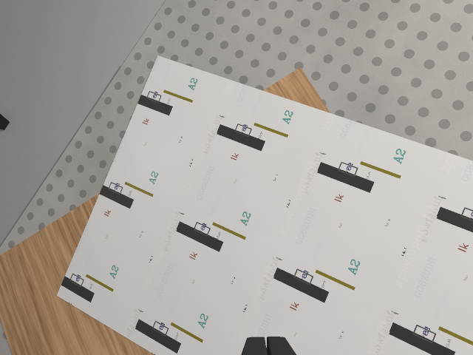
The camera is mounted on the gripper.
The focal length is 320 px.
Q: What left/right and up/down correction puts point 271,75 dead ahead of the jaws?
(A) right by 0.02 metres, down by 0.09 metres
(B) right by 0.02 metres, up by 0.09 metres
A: (B)
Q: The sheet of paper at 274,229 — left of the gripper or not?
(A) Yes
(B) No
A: (B)
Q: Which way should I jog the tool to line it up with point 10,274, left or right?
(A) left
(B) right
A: (A)
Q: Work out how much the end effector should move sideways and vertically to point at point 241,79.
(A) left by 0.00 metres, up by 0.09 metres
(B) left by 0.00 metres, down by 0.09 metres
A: (A)
